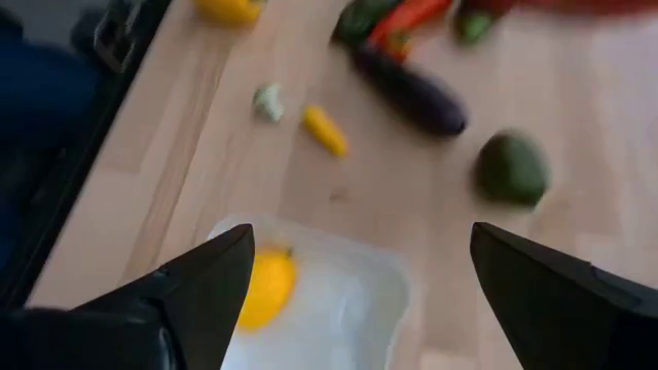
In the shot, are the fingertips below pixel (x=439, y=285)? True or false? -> False.
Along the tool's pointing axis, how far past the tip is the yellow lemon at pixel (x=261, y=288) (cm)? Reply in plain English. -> The fingertips would draw level with the yellow lemon at pixel (x=261, y=288) after a forward move of 9.9 cm.
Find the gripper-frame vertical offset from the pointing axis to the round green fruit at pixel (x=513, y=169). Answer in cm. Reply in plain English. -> In gripper coordinates, the vertical correction needed to align with the round green fruit at pixel (x=513, y=169) is 3.2 cm down.
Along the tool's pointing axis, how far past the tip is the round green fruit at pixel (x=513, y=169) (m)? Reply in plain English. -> For the fingertips to be even with the round green fruit at pixel (x=513, y=169), the arm must advance 0.180 m.
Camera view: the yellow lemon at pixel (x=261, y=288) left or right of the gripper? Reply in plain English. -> To bring the tool in line with the yellow lemon at pixel (x=261, y=288), nudge it left.
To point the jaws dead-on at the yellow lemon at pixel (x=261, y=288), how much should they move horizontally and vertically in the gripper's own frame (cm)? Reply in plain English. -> To center the yellow lemon at pixel (x=261, y=288) on the tool axis, the gripper moves 5.7 cm left and 9.5 cm down.
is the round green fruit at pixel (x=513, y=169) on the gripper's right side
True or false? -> true
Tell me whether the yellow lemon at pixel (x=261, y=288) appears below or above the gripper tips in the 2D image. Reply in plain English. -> In the 2D image, the yellow lemon at pixel (x=261, y=288) is below the gripper tips.
